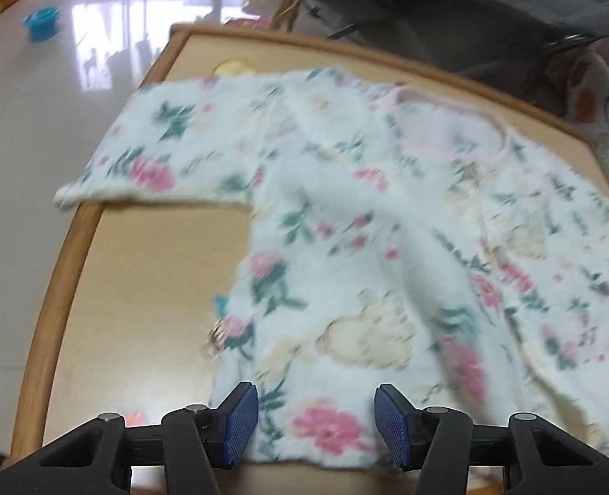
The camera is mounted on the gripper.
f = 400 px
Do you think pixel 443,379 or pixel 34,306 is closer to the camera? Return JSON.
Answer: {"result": "pixel 443,379"}
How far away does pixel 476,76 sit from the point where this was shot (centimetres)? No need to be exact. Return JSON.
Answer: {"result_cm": 72}
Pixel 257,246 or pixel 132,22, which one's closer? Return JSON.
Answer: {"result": "pixel 257,246"}
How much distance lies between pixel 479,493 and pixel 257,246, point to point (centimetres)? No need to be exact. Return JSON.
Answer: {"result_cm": 16}
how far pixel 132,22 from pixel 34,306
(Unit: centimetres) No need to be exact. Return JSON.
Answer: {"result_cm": 113}
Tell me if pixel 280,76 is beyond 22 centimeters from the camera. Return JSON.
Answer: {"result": true}
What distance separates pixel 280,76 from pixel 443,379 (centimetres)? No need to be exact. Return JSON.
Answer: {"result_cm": 25}
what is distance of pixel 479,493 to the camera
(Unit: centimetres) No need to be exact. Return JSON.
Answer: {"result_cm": 15}
